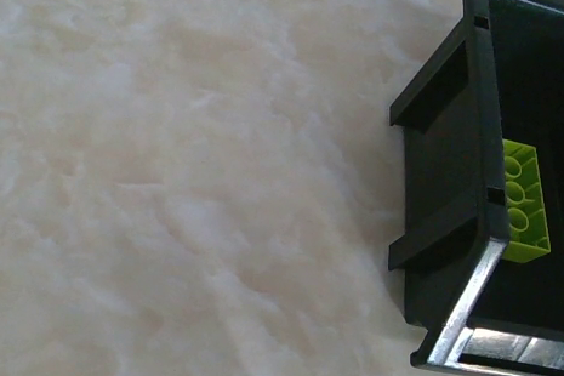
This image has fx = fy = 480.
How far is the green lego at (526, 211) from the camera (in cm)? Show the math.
Real size ≈ 6.6 cm
Edges: (526, 144), (526, 262)
Apparent size = 262 − 144 = 118 px
Depth = focal length × real size ÷ apparent size = 480 × 6.6 ÷ 118 = 26.8 cm
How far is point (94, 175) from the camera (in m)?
0.23
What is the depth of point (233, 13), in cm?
29.4
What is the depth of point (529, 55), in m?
0.26
